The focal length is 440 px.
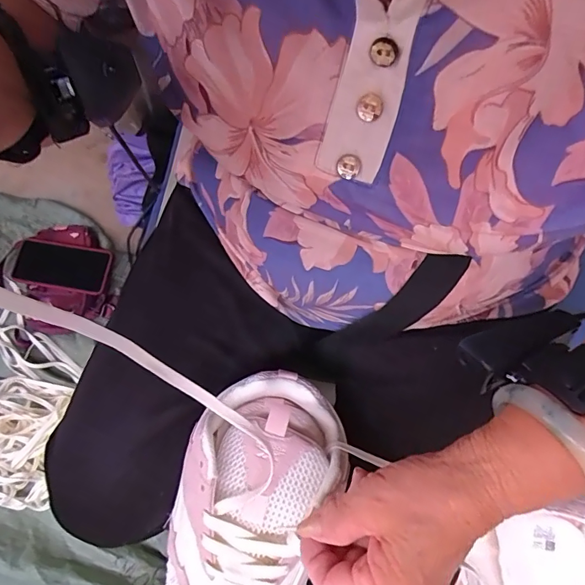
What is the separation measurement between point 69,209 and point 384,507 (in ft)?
2.619

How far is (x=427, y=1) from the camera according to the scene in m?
0.170

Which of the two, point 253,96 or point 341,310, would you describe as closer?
point 253,96

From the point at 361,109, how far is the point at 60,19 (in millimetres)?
187

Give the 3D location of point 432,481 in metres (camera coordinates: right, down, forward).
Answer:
(0.070, 0.095, 0.225)

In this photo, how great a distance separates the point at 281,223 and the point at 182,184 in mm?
136

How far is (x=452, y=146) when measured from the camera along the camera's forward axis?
0.207 meters

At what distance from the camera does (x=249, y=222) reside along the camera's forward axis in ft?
1.066

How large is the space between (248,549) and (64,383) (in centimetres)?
55.6

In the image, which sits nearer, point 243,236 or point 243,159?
point 243,159

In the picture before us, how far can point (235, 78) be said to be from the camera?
0.712 ft

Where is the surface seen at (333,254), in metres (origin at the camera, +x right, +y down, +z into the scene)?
(0.029, -0.027, 0.309)

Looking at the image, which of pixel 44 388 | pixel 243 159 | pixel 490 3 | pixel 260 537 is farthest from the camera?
pixel 44 388

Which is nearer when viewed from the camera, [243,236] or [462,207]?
[462,207]

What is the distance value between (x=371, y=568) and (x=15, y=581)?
659 mm

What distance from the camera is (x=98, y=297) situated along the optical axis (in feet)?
2.461

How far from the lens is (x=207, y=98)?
0.234m

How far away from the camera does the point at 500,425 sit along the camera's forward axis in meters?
0.234

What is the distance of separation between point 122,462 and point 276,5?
320mm

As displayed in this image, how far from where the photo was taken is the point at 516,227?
0.223 m

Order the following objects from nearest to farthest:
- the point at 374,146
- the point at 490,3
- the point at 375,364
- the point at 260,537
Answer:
the point at 490,3
the point at 374,146
the point at 260,537
the point at 375,364

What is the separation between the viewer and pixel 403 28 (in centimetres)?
18.2

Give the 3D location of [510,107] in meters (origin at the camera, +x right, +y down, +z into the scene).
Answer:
(0.093, -0.079, 0.191)
